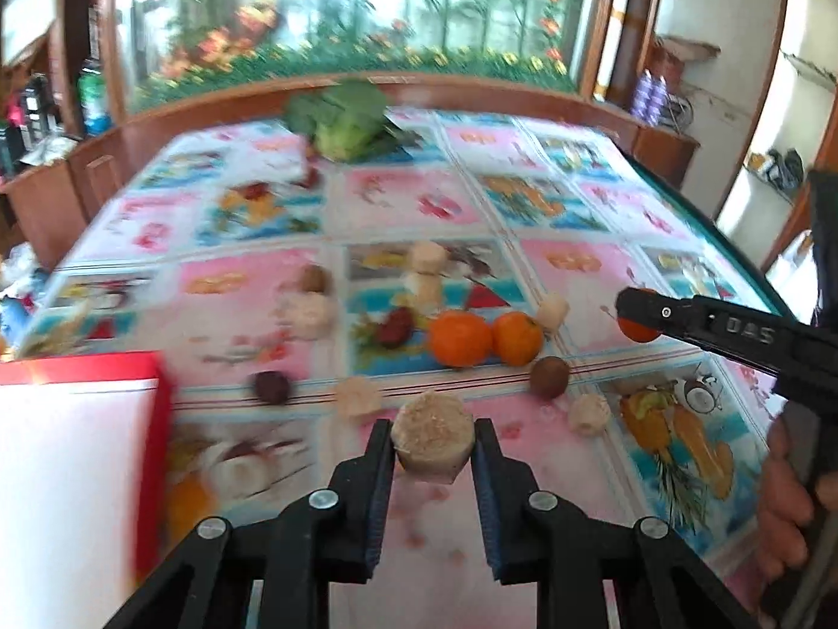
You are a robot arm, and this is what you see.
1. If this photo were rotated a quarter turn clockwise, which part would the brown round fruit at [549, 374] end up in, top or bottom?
bottom
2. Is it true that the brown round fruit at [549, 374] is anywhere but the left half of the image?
yes
